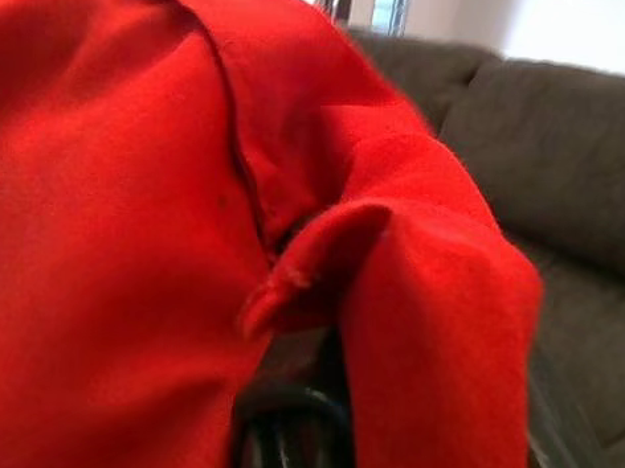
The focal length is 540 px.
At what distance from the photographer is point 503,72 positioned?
0.73 metres

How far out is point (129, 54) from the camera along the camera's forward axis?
3.91 inches

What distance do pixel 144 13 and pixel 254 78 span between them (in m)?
0.03

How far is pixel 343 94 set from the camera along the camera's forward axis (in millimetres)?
105

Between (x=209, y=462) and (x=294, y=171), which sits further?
(x=294, y=171)

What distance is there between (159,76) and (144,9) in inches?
0.89

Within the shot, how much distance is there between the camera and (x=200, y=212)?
0.09 meters

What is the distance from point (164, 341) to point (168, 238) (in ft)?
0.05

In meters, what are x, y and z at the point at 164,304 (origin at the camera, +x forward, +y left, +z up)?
(0.079, 0.022, -0.010)

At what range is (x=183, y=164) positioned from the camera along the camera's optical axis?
8.6cm

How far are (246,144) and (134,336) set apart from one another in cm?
3.7

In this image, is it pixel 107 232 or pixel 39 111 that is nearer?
pixel 107 232

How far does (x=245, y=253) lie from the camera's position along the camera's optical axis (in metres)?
0.09

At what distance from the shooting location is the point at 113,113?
8.8 cm

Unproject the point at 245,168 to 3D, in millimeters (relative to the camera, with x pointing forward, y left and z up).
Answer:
(93, 12, 12)

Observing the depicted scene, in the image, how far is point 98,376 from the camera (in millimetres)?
74

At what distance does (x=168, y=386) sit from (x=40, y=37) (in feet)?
0.27

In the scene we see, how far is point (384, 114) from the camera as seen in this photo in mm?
100

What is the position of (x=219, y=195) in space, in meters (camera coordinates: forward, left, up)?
(0.089, 0.016, 0.007)

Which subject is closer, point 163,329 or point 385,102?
point 163,329

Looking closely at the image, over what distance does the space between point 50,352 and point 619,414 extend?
0.58 m
